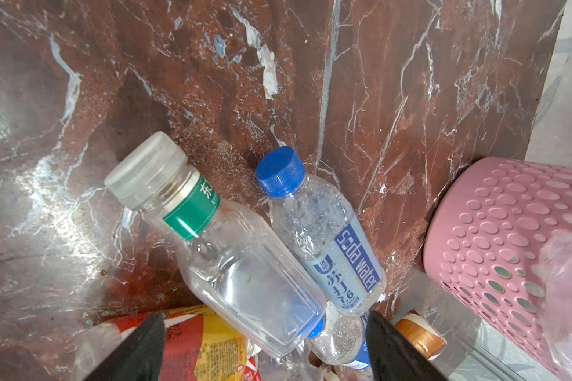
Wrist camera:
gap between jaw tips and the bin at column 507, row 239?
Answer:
I'd put it at 12.8 in.
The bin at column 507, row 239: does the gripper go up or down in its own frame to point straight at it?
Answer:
The gripper should go down.
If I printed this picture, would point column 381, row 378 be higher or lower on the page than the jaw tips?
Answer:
Point column 381, row 378 is lower in the picture.
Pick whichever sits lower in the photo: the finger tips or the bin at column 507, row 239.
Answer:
The finger tips are lower in the photo.
